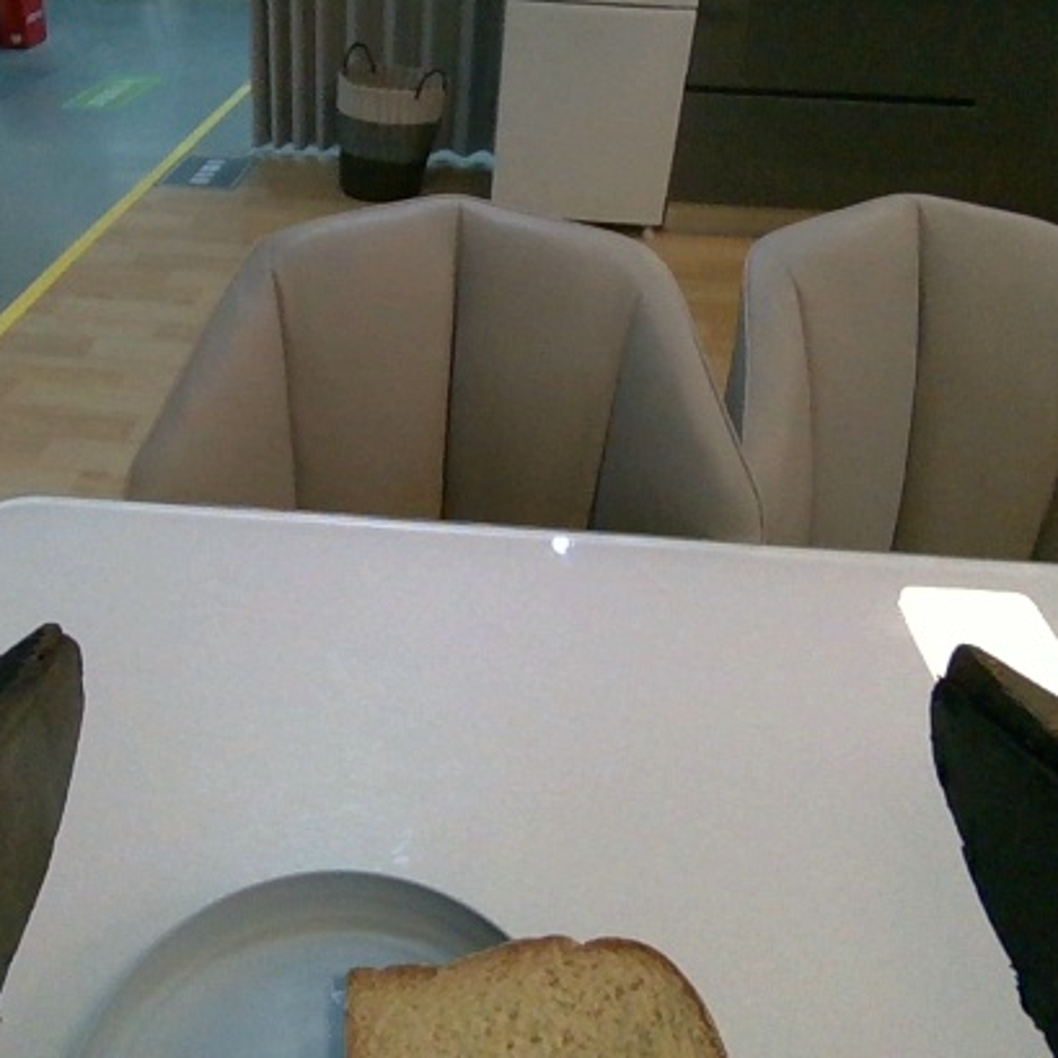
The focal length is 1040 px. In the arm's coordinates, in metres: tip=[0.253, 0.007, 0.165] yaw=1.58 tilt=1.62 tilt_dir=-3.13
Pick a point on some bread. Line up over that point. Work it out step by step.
Bread: at (536, 1004)
Where the gripper would land: below the image
Offset right in the image ≈ 0.050 m
Offset up in the image ≈ 0.168 m
Image right, in the arm's axes = (cos(yaw), sin(yaw)) = (cos(1.58), sin(1.58)) = (-0.009, 1.000)
Image up, in the arm's axes = (-sin(yaw), cos(yaw)) = (-1.000, -0.009)
Move = offset right * image right + offset up * image up = 0.050 * (-0.009, 1.000) + 0.168 * (-1.000, -0.009) = (-0.168, 0.048) m
Goal = tip + move = (0.253, 0.007) + (-0.168, 0.048) = (0.085, 0.055) m
Distance to move = sqrt((-0.168)^2 + 0.048^2) = 0.175 m
Already lined up (within 0.02 m)? 0.175 >= 0.02, so no
